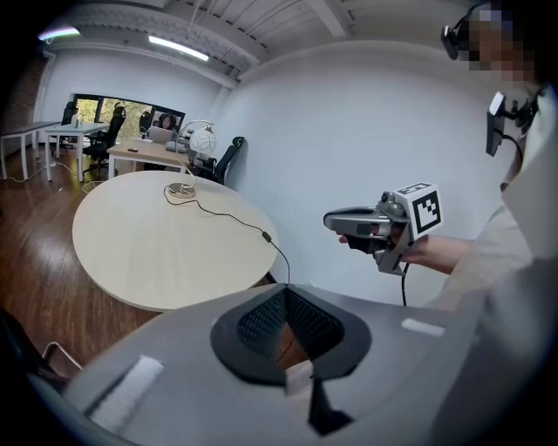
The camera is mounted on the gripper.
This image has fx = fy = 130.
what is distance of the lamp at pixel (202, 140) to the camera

49.0 cm

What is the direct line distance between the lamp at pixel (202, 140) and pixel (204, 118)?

376.7 cm

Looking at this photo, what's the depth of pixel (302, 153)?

107.1 cm

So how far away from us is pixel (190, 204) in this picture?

57.4 cm

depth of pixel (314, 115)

98.0 cm

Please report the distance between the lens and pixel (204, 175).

153.2 cm

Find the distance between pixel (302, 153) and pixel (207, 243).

103.6 cm

